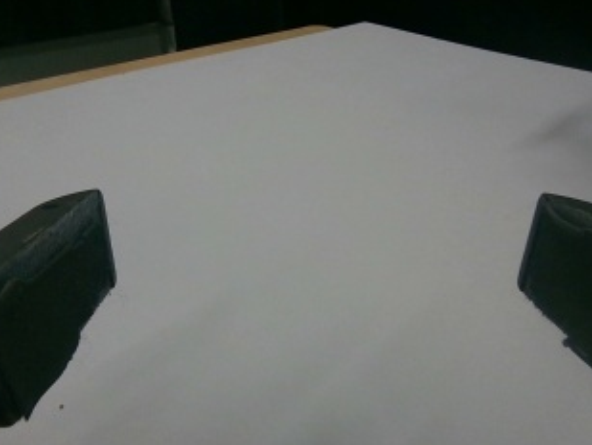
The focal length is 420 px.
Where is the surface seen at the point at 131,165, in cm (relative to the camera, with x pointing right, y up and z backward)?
(-11.8, 4.1, -29.3)

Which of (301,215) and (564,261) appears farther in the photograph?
(301,215)

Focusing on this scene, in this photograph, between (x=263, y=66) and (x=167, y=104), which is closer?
(x=167, y=104)

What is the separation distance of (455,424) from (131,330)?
0.423ft

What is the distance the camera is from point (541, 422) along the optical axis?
0.148m

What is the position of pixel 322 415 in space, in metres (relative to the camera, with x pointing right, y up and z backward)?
(0.009, -0.067, -0.145)

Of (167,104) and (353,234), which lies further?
(167,104)

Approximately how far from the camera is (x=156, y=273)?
0.660 ft

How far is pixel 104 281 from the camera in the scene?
3.24 inches

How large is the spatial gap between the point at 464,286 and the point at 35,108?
0.397 m

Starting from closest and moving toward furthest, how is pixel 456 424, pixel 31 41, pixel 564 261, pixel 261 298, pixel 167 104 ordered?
pixel 564 261, pixel 456 424, pixel 261 298, pixel 167 104, pixel 31 41

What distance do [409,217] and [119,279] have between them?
166mm

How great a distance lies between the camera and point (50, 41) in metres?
1.478

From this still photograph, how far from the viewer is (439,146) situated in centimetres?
33.5

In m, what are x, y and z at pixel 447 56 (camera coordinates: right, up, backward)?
(0.185, 0.203, -0.508)

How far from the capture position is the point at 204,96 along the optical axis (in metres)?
0.419

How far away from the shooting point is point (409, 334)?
17.8 cm

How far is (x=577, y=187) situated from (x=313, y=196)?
7.19 inches

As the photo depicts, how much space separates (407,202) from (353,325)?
114 mm

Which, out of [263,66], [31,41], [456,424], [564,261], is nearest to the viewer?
[564,261]

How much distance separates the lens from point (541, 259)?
0.242 feet

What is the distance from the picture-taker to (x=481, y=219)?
0.839ft

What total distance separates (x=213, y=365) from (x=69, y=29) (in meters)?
1.754
